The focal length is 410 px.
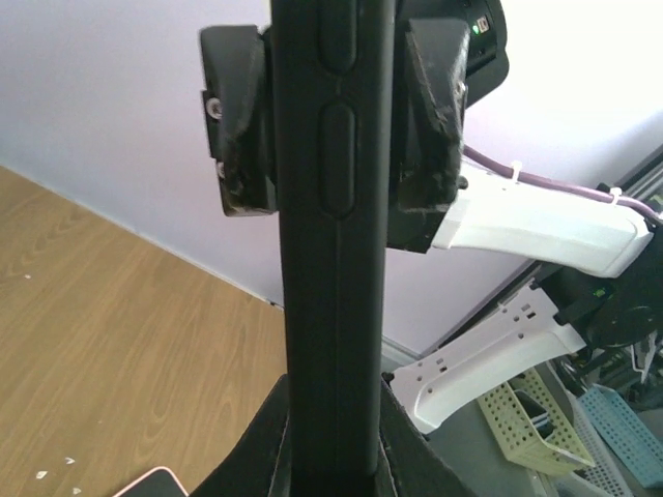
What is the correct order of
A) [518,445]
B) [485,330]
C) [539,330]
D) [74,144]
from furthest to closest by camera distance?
1. [518,445]
2. [74,144]
3. [485,330]
4. [539,330]

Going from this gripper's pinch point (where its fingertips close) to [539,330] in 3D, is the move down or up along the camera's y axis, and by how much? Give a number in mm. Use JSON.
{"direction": "down", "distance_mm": 40}

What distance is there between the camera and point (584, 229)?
12.20 inches

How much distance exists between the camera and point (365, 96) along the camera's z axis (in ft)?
0.15

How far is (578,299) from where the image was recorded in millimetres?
366

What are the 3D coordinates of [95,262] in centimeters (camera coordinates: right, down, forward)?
(-30.8, 1.3, 53.1)

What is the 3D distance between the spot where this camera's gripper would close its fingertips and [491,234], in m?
0.24

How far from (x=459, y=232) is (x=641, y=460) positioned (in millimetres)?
1341

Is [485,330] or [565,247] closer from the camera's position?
[565,247]

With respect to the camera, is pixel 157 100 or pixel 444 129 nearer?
pixel 444 129

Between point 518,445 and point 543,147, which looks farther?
point 518,445

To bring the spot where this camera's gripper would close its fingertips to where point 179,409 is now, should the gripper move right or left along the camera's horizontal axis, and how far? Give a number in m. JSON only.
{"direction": "left", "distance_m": 0.170}

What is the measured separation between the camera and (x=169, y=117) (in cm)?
58.8

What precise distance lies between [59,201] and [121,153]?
0.11m

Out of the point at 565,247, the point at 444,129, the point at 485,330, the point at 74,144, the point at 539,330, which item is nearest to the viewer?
the point at 444,129

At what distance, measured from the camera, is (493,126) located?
612 mm

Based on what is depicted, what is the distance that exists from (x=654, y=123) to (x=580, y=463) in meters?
0.63

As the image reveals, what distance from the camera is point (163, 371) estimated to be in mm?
476

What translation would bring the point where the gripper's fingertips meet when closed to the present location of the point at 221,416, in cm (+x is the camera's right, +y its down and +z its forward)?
(-13.0, 16.0, 38.4)

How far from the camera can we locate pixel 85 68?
0.55 m

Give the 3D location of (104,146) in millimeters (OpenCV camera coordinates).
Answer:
(-340, -160, 607)

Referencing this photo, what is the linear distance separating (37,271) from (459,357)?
490 mm

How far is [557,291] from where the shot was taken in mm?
387

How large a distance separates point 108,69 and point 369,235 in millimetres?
641

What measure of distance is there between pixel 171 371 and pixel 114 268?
0.550 feet

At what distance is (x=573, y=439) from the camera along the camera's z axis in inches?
33.46

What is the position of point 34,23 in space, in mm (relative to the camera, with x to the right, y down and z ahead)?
(-382, -297, 521)
